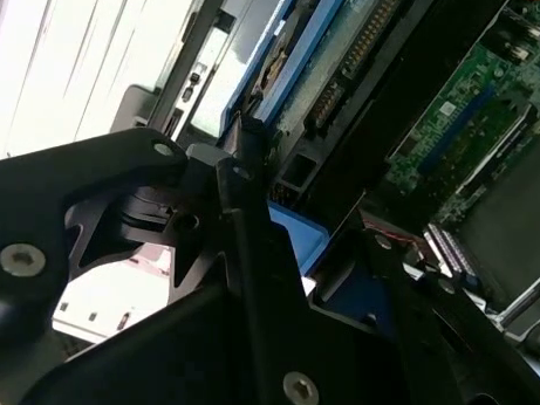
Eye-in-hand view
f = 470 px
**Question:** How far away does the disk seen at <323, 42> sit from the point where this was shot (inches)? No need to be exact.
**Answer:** 5 inches

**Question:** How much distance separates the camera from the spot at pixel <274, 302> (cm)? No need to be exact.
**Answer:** 8 centimetres

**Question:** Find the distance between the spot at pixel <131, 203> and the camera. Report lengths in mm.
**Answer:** 108 millimetres

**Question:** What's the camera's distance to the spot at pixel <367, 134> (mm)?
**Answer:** 122 millimetres

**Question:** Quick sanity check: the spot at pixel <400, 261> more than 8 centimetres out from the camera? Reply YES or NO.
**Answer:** YES

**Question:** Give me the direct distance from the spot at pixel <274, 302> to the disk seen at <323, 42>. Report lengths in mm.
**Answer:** 85 millimetres

